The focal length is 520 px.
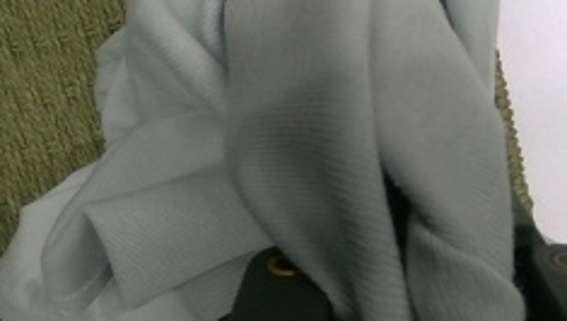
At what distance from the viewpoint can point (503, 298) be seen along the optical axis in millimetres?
66

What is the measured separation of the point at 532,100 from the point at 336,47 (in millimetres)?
237

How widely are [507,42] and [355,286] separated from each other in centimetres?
24.1

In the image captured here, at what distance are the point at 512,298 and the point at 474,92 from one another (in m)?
0.030

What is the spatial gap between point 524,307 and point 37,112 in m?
0.260

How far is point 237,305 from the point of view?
7.2 centimetres

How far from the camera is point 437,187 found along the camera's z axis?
70 millimetres

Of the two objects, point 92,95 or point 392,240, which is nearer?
point 392,240

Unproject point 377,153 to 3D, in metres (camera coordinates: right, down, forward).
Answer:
(0.013, -0.001, 0.072)

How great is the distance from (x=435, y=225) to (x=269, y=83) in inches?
1.32

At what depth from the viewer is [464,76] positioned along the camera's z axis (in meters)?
0.076

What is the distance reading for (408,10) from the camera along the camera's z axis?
80 mm

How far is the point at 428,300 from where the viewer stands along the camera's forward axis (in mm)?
69

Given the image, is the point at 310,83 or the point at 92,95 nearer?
the point at 310,83

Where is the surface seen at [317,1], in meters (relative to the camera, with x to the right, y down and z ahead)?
(0.005, -0.025, 0.081)

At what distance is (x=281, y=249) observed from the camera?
0.081 meters

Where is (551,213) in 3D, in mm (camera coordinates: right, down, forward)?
(151, 30, 279)

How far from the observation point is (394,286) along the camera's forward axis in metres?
0.070

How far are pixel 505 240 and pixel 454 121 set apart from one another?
0.060 ft

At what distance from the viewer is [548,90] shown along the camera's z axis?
271 millimetres
